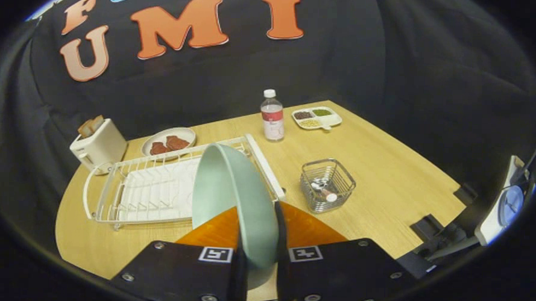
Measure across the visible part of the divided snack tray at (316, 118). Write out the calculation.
True size: about 18.1 cm
Opposite edges: (292, 117), (342, 118)
Size in pixels = sqrt((342 - 292)^2 + (118 - 117)^2) = 50 px
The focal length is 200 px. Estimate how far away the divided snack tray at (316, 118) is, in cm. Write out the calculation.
Depth = focal length * true size / size in pixels = 200 * 18.1 / 50 = 72.4 cm
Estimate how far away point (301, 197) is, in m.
0.408
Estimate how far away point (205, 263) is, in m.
0.066
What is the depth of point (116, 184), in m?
0.472
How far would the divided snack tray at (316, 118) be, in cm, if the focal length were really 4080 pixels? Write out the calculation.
Depth = focal length * true size / size in pixels = 4080 * 18.1 / 50 = 1477.0 cm
